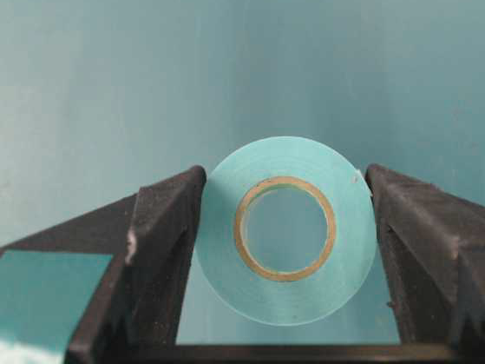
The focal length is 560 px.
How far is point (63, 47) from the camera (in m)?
0.244
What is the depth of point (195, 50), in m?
0.238
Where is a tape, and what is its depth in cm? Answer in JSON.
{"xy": [269, 296], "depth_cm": 15.5}
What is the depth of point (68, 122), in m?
0.238
